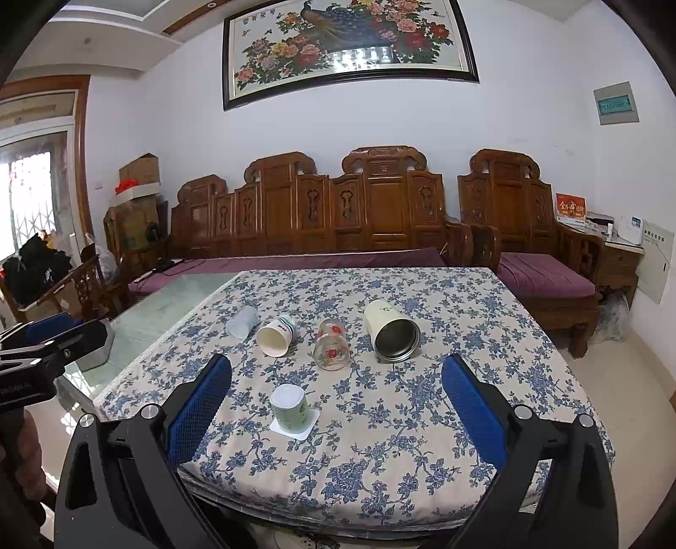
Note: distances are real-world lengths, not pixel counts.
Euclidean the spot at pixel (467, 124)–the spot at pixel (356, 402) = 66.4 in
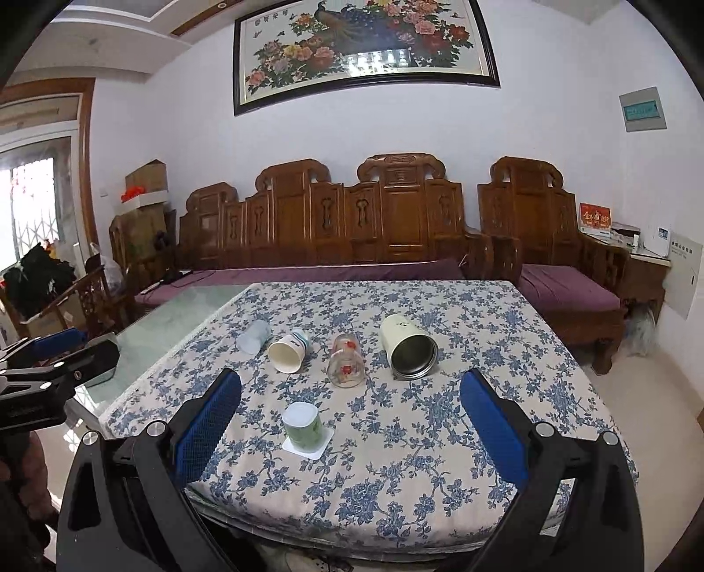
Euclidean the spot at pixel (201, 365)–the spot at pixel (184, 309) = 18.0 in
